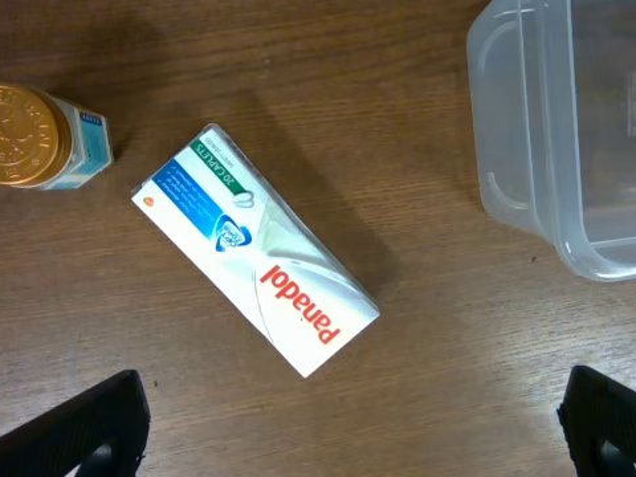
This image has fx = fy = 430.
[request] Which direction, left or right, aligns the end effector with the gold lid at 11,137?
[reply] Left.
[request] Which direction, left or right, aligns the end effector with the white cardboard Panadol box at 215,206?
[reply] Left.
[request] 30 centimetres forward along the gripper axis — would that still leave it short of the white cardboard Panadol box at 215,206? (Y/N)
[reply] N.
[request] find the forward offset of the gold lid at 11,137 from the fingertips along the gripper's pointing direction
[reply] 9.3 centimetres.
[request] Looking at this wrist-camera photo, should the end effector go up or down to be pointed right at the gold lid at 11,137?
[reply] Up.
